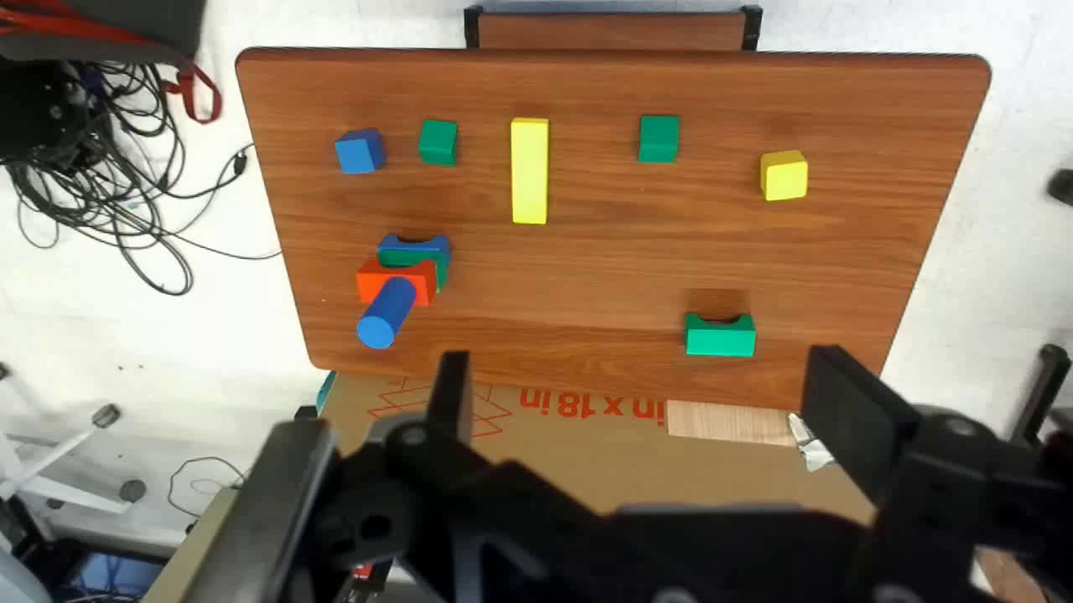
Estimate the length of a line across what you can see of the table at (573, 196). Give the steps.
Physical size ≈ 58.8 cm
Edge pixels: (263, 171), (936, 226)
Size in pixels = sqrt((936 - 263)^2 + (226 - 171)^2) = 675 px
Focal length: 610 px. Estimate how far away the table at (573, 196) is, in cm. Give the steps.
Depth = focal length * physical size / size in pixels = 610 * 58.8 / 675 = 53.1 cm
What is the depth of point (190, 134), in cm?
135.8
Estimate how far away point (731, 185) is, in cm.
51.0
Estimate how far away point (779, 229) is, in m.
0.525
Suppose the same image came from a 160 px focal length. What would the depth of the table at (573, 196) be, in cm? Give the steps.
Depth = focal length * physical size / size in pixels = 160 * 58.8 / 675 = 13.9 cm
